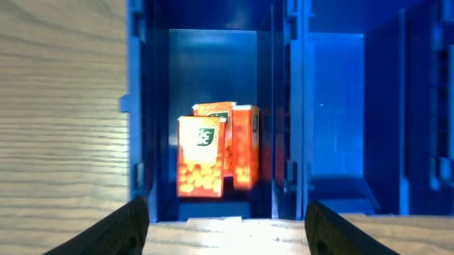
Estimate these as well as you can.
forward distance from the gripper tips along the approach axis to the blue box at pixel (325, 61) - 15.4 centimetres
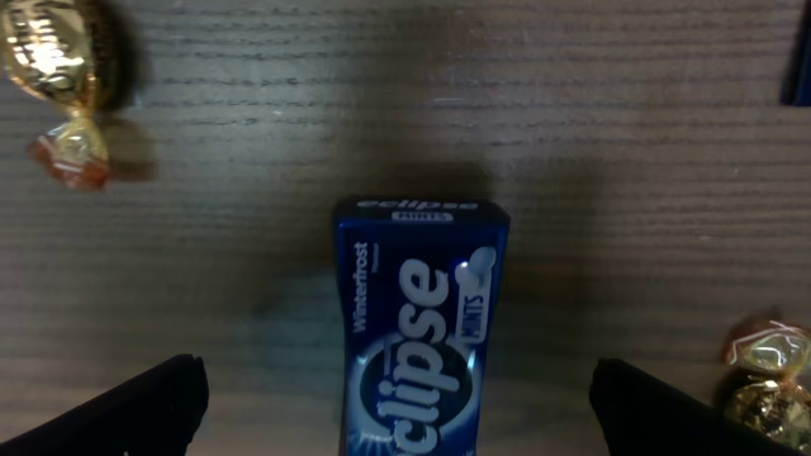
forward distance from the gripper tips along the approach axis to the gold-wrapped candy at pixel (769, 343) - 2.5 centimetres
